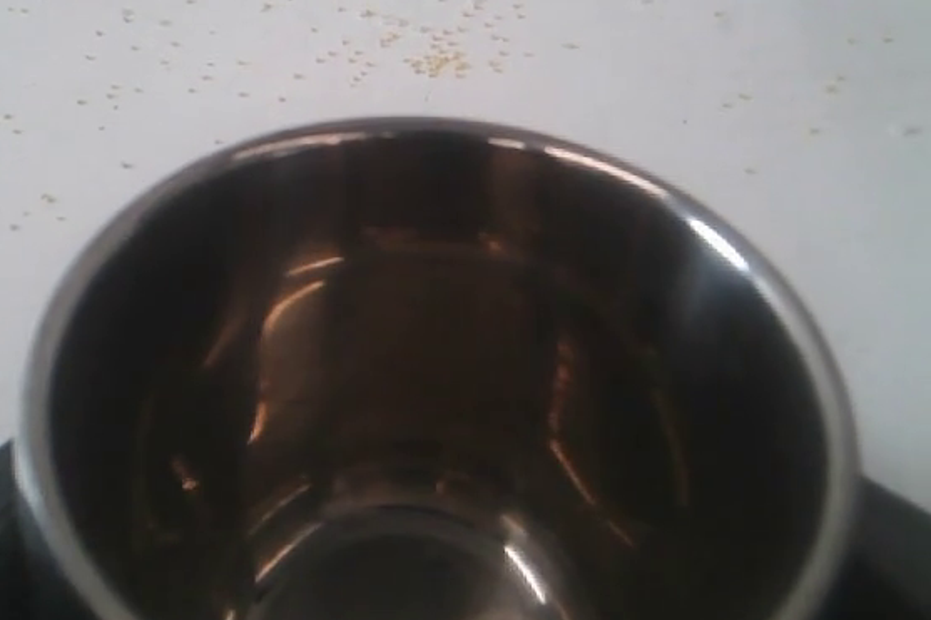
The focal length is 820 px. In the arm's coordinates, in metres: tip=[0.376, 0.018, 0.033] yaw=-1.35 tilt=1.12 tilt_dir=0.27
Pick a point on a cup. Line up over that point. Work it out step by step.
Cup: pixel (432, 388)
Where the gripper would land: (409, 449)
Offset right in the picture ≈ 0.004 m
Offset up in the picture ≈ 0.006 m
Picture right, in the arm's axes = (cos(yaw), sin(yaw)) = (cos(-1.35), sin(-1.35)) = (0.219, -0.976)
Picture up, in the arm's axes = (-sin(yaw), cos(yaw)) = (0.976, 0.219)
Move = offset right × picture right + offset up × picture up = 0.004 × (0.219, -0.976) + 0.006 × (0.976, 0.219) = (0.007, -0.003) m
New position = tip + move = (0.376, 0.018) + (0.007, -0.003) = (0.383, 0.015) m
Length of the move = √(0.007² + (-0.003)²) = 0.008 m
Lined up before moving (within 0.02 m)? 0.008 < 0.02, so yes
